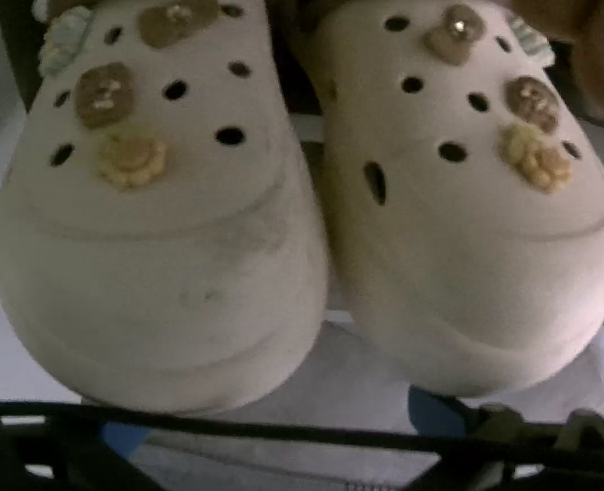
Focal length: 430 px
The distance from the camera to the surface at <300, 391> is 0.515 meters.
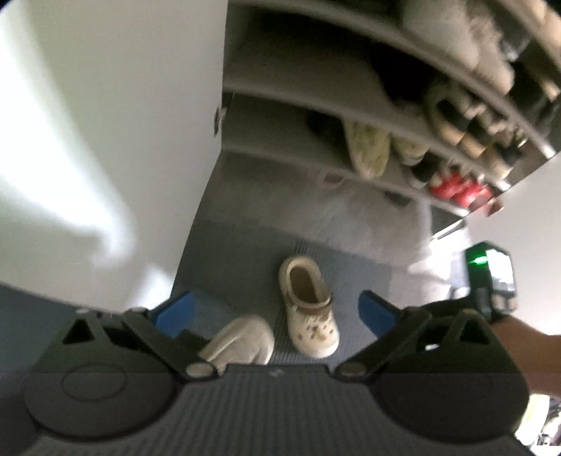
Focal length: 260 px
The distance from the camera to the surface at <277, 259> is 0.691 meters.
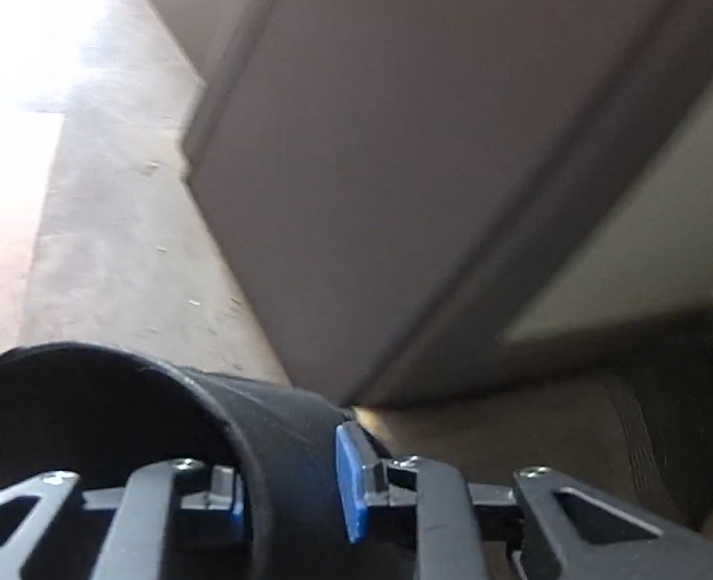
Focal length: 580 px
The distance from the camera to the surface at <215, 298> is 0.322 meters.
